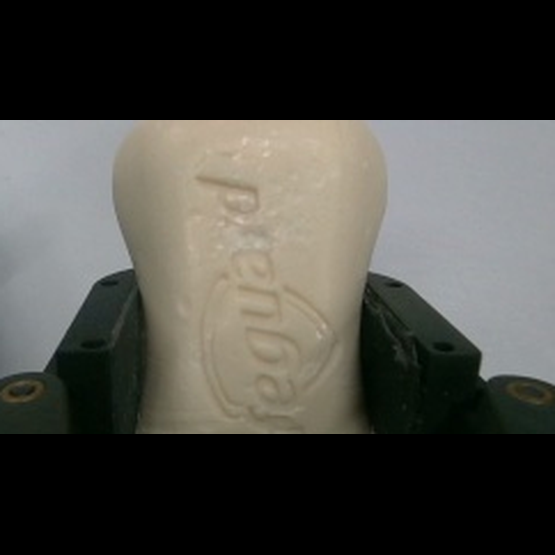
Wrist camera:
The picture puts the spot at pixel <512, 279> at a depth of 22.4 cm.
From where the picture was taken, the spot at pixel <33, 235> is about 19.7 cm away.
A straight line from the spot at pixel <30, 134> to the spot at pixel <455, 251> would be 18.9 cm long.
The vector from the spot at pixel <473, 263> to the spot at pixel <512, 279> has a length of 1.8 cm.
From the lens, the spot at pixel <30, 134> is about 21.0 cm away.
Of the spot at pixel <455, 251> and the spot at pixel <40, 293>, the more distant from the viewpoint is the spot at pixel <455, 251>.
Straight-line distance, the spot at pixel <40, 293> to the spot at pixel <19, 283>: 0.9 cm.
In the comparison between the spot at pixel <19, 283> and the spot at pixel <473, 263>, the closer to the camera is the spot at pixel <19, 283>.
